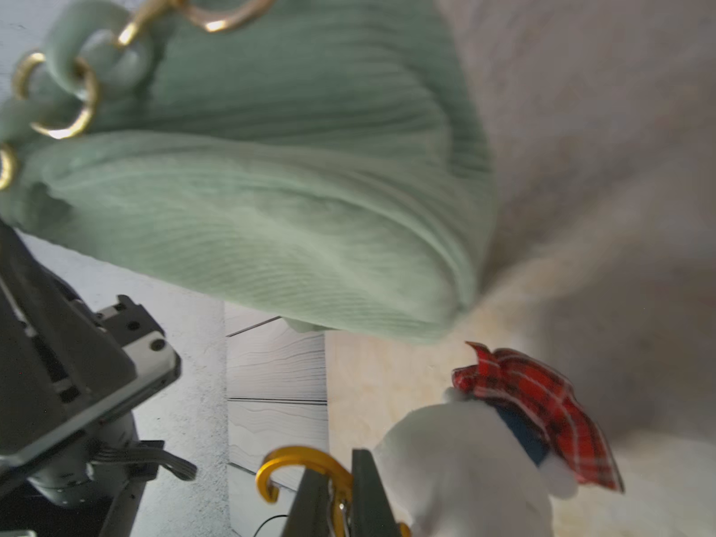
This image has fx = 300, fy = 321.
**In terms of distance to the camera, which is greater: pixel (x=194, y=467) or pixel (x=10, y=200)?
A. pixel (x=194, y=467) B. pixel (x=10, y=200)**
A

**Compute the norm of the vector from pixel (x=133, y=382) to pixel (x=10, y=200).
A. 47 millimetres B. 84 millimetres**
B

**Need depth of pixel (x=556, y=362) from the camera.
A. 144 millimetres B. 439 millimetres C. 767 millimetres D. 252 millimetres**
A

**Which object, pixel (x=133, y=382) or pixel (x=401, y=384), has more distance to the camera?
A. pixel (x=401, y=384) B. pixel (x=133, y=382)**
A

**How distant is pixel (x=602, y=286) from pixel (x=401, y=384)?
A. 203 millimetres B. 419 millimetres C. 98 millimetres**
A

